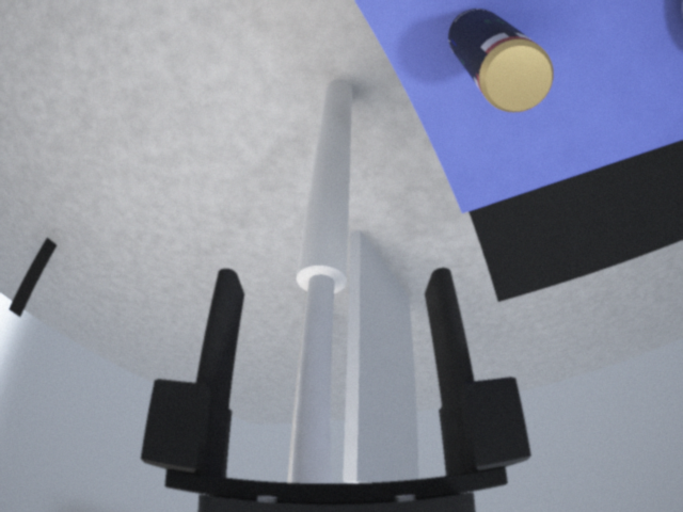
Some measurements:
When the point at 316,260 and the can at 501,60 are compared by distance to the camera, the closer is the can at 501,60.
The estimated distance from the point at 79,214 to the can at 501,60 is 2.14 m.
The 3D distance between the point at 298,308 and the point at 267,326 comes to 0.38 m.
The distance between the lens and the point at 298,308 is 2.26 m.
